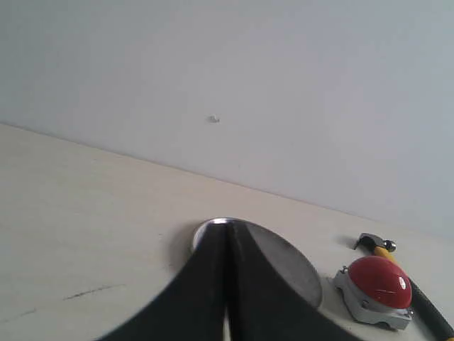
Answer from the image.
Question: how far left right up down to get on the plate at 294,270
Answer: 4.1 inches right, then 11.0 inches down

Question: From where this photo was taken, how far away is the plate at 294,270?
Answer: 20.9 inches

